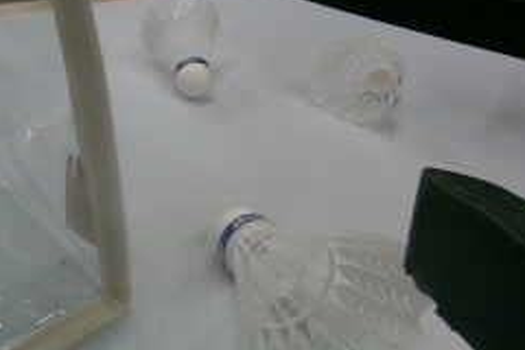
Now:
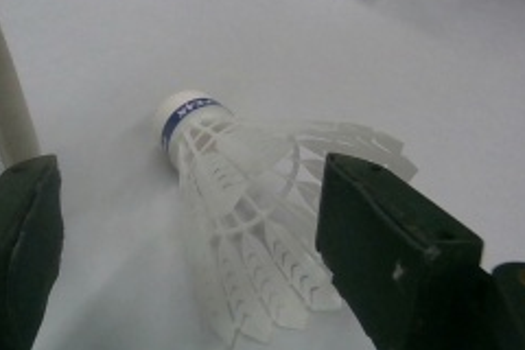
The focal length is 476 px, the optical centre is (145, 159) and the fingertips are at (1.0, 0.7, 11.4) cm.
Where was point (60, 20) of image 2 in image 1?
[129, 148]
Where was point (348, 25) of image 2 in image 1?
[373, 156]
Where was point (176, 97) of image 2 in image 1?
[229, 212]
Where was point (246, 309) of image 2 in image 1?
out of view
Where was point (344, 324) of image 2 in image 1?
out of view
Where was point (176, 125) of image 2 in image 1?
[231, 235]
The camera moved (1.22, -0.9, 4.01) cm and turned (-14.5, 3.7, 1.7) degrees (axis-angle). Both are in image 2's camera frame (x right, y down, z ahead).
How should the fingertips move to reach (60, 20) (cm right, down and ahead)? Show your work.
Same point in image 1: (129, 148)
Lens distortion: small
Corrected for the turn = (129, 148) rotated by (14.5, -3.7, -1.7) degrees = (95, 25)
Shift in x = 95 - 60 = 35 px
Pixels from centre = 95 - 145 = -50 px
Depth = (focal length × move right - pixels from centre × move ahead) / shift = (476 × 1.22 - (-50) × 4.01) / 35 = (580.72 - (-200.5)) / 35 = 781.22 / 35 = 22.3 cm
Right of the camera = (x - centre x) × depth / focal length = (60 - 145) × 22.3 / 476 = -4.0 cm
Down from the camera = (y - centre y) × depth / focal length = (20 - 159) × 22.3 / 476 = -6.5 cm
Offset = (right, down, depth) - fingertips = (-4.0, -6.5, 22.3) - (1.0, 0.7, 11.4) = (-5.0, -7.2, 10.9) cm
Between the fingers? no
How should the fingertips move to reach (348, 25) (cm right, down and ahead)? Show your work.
Same point in image 1: (373, 156)
Lens distortion: small
Corrected for the turn = (373, 156) rotated by (14.5, -3.7, -1.7) degrees = (342, 28)
Shift in x = 342 - 348 = -6 px, too small to triangulate
Estimated depth ≈ 25.8 cm
Right of the camera ≈ 11.1 cm
Down from the camera ≈ -7.4 cm
Offset = (right, down, depth) - fingertips = (11.1, -7.4, 25.8) - (1.0, 0.7, 11.4) = (10.1, -8.1, 14.4) cm
Between the fingers? no
